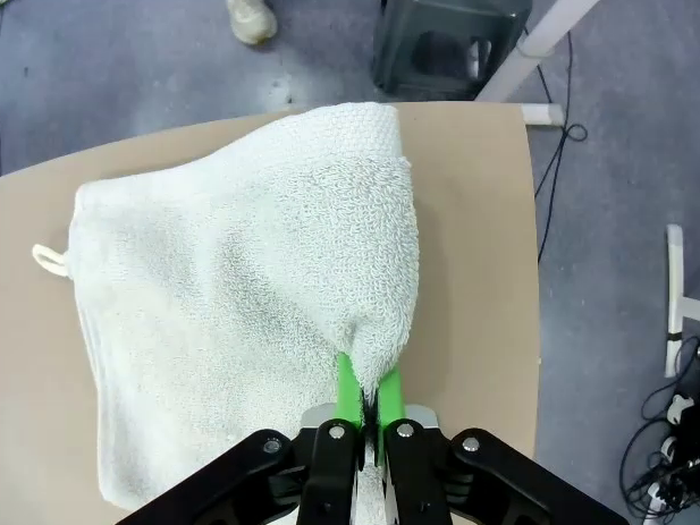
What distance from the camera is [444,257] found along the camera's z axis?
0.636 feet

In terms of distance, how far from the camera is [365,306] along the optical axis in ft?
0.444

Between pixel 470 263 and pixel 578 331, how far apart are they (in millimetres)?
1073

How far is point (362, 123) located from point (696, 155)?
147.5cm

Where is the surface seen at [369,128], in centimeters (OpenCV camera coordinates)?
(0.6, -4.5, 13.3)

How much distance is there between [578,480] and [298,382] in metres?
1.383

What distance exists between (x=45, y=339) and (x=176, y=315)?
0.123 metres

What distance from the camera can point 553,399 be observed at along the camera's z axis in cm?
107.5

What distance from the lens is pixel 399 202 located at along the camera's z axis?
0.132m

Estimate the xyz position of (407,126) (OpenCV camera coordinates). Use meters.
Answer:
(0.028, -0.066, 0.192)

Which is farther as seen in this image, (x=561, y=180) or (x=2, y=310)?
(x=561, y=180)

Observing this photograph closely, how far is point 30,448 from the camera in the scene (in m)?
0.214

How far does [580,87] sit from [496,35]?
1.664 feet

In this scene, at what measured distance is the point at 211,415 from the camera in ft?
0.556

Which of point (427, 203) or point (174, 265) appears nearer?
point (174, 265)

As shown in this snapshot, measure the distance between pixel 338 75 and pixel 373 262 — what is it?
3.414 feet

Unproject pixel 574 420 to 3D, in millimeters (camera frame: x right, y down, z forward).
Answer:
(692, 482, 1074)

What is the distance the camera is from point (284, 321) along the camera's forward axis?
163 mm

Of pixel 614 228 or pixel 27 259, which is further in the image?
pixel 614 228

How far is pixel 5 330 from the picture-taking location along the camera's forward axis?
0.209 metres

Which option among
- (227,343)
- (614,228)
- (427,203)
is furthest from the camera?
(614,228)

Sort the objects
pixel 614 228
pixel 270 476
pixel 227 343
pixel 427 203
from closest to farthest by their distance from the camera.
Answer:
pixel 270 476
pixel 227 343
pixel 427 203
pixel 614 228

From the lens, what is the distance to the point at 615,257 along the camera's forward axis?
3.400 feet
